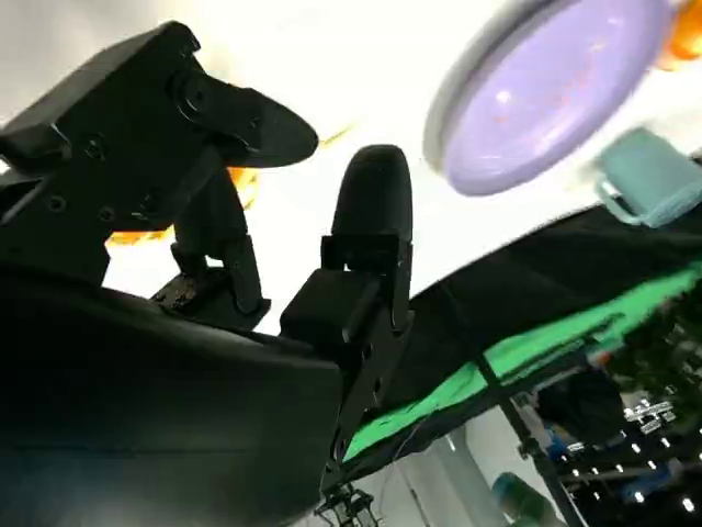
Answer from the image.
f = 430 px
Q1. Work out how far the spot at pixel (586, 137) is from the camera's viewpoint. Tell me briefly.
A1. The depth is 40.5 cm.

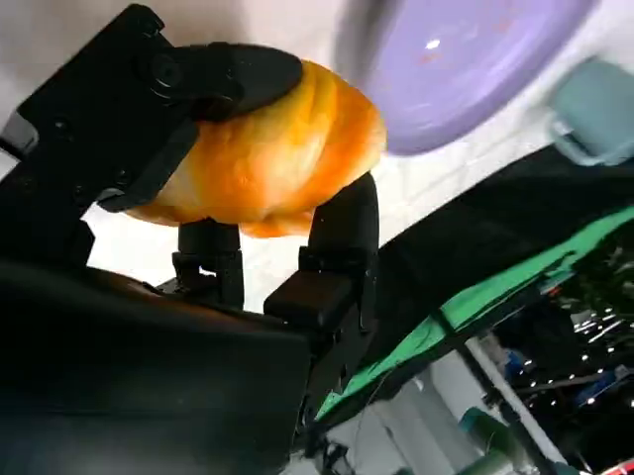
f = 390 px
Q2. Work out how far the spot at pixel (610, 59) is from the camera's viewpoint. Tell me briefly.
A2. The depth is 42.4 cm.

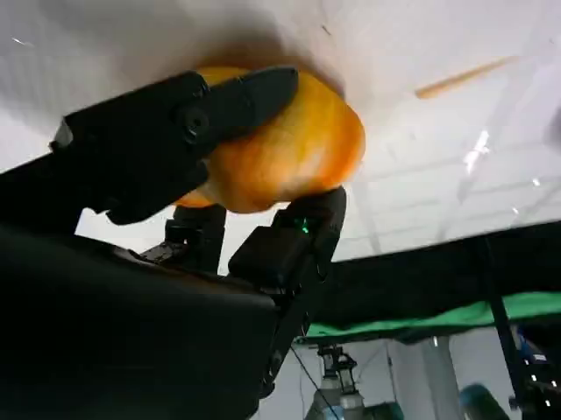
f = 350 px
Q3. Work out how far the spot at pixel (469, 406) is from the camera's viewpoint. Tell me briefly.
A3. The depth is 109.3 cm.

